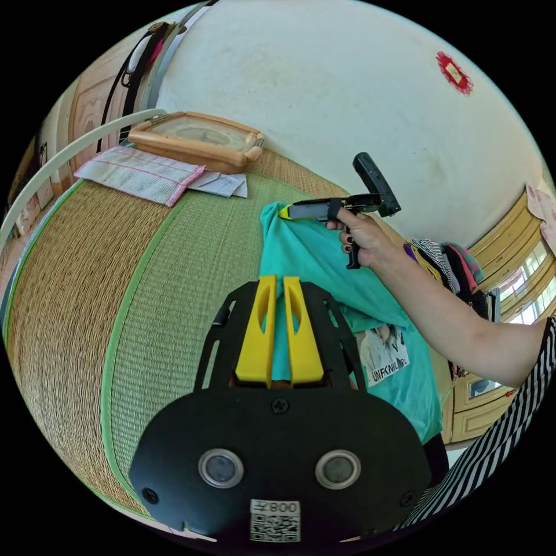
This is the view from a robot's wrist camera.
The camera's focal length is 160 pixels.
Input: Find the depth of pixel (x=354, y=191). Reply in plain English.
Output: From the lens, pixel (x=354, y=191) is about 96 cm away.
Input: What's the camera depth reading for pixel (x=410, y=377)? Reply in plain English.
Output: Pixel (x=410, y=377) has a depth from the camera of 41 cm.
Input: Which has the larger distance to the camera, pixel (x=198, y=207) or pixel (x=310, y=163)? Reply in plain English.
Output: Comparing pixel (x=198, y=207) with pixel (x=310, y=163), the object at greater depth is pixel (x=310, y=163).
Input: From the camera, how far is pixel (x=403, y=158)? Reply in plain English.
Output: Seen from the camera, pixel (x=403, y=158) lies at a depth of 68 cm.
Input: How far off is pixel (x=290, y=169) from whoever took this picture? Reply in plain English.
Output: Pixel (x=290, y=169) appears at a camera distance of 71 cm.
